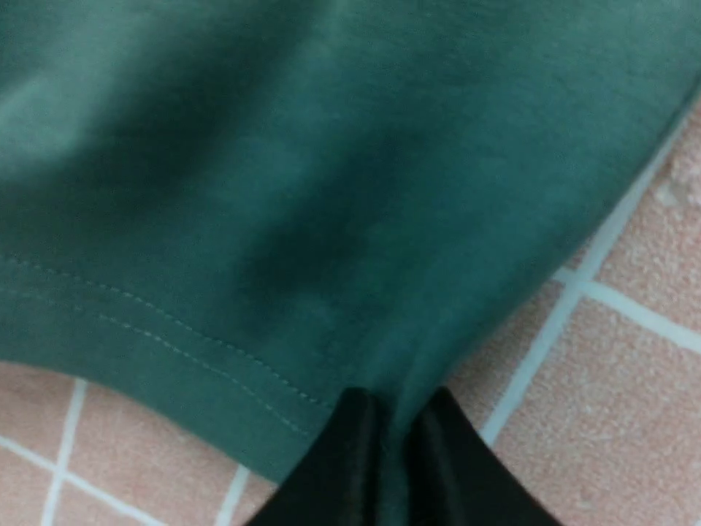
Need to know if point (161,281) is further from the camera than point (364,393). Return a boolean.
true
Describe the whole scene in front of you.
A dark teal-green piece of fabric fills much of the view, with two lines of stitching along its lower left edge. Two dark gripper fingers at the bottom appear to be pinching a fold of it. Behind it is a pinkish tiled surface with pale grout lines.
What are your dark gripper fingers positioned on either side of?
They are on either side of a gathered fold of dark green fabric.
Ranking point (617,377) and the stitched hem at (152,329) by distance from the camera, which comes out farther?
The stitched hem at (152,329) sits farther back.
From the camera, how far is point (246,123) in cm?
Roughly 11.2 cm.
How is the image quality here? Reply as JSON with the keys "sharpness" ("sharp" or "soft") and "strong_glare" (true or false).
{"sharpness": "soft", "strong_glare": false}
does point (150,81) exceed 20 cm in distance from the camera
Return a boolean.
false
